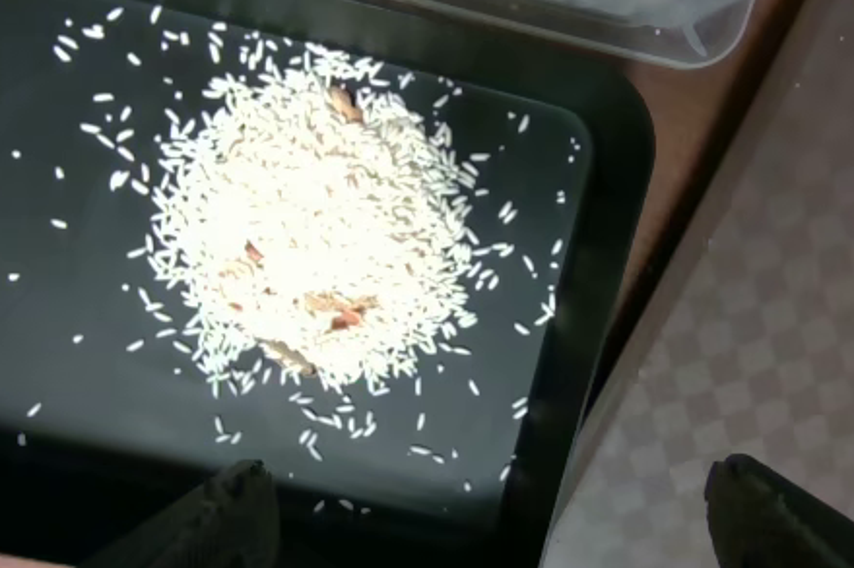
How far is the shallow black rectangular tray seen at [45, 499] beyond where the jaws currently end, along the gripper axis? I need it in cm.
About 9.2 cm
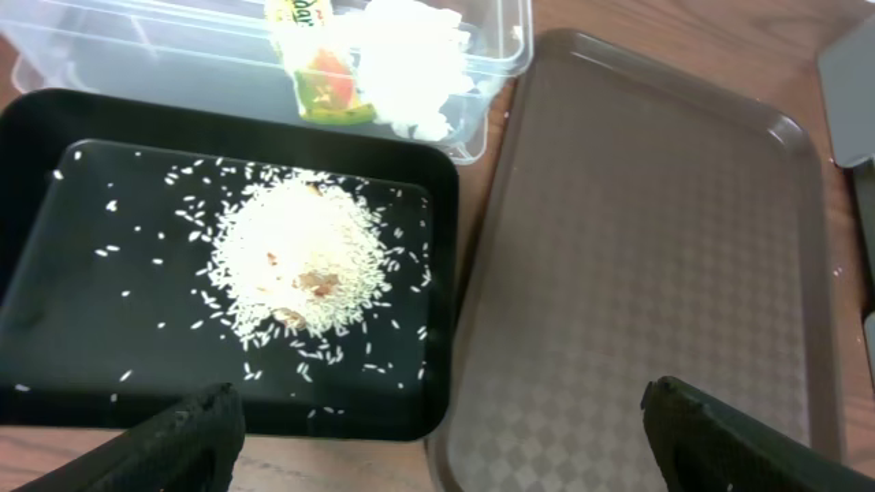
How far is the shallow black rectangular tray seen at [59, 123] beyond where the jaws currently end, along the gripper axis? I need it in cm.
About 21.7 cm
